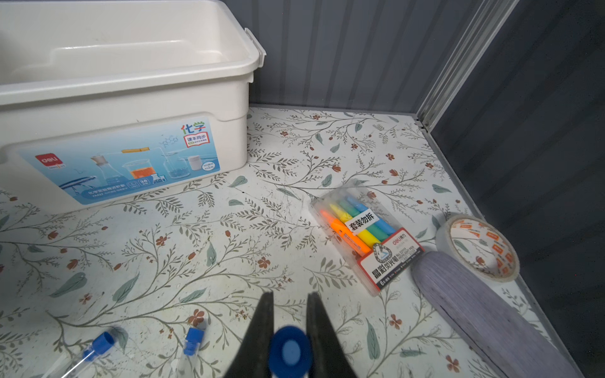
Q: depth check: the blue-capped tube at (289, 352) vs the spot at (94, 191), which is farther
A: spot at (94, 191)
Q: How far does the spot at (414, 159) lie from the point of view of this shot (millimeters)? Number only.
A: 415
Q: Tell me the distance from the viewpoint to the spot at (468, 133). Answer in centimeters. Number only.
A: 44.0
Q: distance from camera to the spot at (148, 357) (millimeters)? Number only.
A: 210
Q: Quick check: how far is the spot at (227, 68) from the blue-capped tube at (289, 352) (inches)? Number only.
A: 8.9
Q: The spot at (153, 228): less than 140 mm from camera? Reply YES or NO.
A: NO
